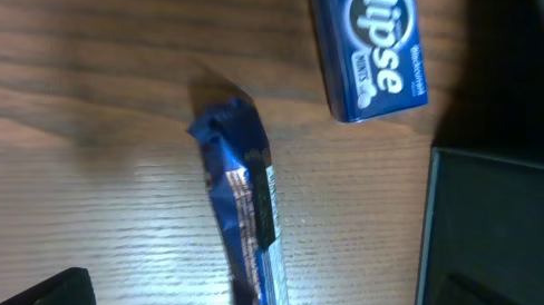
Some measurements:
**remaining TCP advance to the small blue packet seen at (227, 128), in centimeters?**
6.4cm from the fingertips.

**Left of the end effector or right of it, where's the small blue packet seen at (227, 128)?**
That's left.

